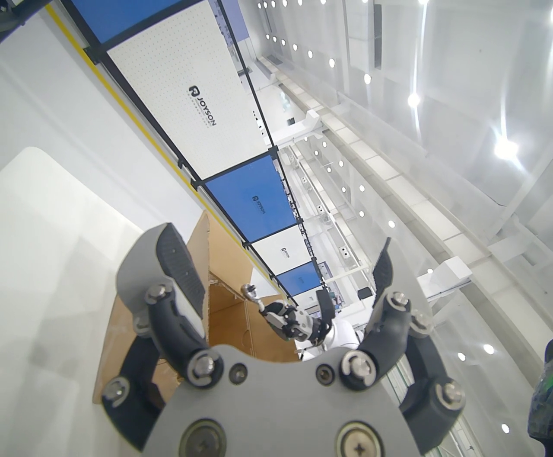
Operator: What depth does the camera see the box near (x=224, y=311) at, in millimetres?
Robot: 636 millimetres
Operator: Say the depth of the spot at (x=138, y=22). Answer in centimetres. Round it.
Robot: 148 centimetres
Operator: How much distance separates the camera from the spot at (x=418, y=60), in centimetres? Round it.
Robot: 410 centimetres
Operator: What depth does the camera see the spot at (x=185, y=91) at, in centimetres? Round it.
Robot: 192 centimetres
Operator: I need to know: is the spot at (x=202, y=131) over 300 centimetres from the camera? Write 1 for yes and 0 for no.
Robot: 0
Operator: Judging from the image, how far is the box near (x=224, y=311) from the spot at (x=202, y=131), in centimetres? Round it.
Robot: 217 centimetres
